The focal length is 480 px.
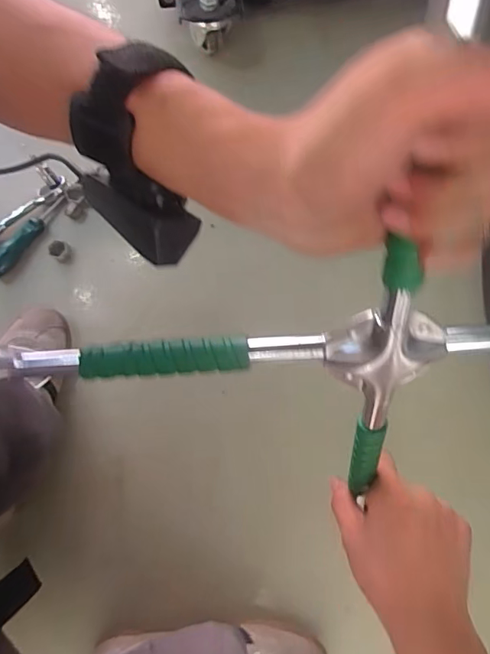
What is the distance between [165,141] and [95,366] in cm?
13.9

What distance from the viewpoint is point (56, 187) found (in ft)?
2.175

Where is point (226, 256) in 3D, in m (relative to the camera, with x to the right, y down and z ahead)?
(-0.026, -0.101, 0.673)

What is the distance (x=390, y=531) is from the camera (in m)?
0.343

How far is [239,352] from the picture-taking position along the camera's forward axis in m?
0.279

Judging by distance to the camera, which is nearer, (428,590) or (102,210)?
(102,210)

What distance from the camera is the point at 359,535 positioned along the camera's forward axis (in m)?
0.352

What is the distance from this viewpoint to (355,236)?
19.5 cm

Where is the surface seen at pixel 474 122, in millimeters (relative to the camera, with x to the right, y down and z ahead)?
(73, -65, 145)

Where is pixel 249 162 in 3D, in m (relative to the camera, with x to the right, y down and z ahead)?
(0.002, -0.063, 0.180)

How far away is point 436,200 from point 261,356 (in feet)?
0.459

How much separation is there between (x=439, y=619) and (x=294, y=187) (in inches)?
11.42

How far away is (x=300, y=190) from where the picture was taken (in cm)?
16.9

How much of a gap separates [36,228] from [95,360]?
0.459 meters

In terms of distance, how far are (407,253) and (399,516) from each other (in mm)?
220

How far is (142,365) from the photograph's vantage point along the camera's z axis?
280mm

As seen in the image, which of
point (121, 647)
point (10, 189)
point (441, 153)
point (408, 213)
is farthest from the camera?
point (10, 189)

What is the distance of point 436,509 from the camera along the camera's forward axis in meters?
0.343

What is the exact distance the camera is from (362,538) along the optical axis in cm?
34.9

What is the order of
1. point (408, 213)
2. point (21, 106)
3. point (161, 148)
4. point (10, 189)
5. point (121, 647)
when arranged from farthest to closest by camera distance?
point (10, 189)
point (121, 647)
point (21, 106)
point (161, 148)
point (408, 213)

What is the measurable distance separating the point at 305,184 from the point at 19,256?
59.5 cm

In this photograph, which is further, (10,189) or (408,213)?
(10,189)

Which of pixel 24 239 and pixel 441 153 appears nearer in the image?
pixel 441 153
